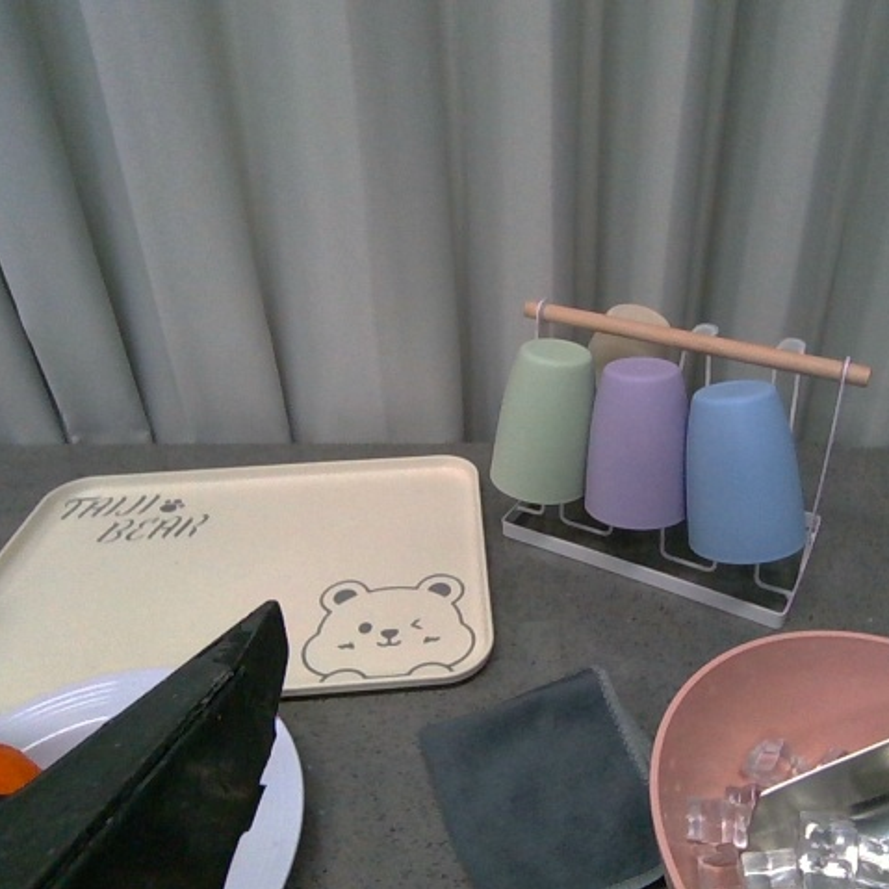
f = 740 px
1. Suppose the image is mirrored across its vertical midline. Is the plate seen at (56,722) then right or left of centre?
right
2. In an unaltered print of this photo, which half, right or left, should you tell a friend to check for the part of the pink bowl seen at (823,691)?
right
